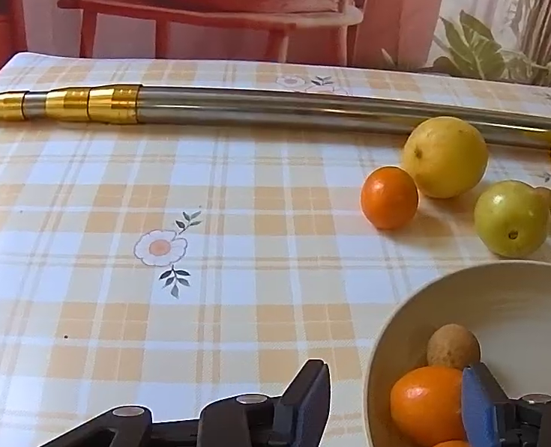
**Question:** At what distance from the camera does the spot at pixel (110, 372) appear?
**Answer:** Roughly 25.8 cm.

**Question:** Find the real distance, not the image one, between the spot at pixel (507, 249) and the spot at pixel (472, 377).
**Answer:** About 21.4 cm apart.

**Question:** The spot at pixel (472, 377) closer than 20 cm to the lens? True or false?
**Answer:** true

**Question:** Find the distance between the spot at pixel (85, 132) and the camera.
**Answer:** It's 41.9 cm away.

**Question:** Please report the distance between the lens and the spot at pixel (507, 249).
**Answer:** The depth is 31.8 cm.

